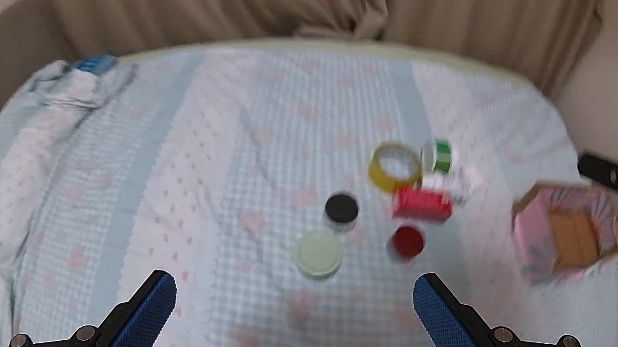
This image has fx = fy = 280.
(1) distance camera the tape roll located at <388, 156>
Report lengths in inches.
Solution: 21.1
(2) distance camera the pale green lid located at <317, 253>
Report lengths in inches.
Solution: 16.5
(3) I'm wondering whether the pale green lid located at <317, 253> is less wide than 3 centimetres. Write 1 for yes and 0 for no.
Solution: 0
